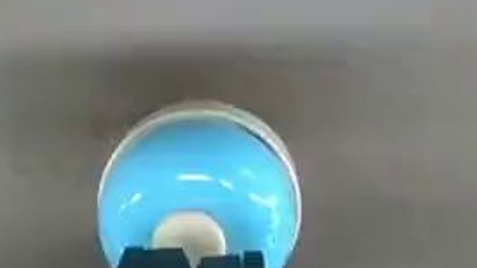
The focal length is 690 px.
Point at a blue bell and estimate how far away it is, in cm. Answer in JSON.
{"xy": [197, 189], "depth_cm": 18.9}
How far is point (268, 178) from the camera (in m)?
0.20
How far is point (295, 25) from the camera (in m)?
0.21
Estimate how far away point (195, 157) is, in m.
0.19
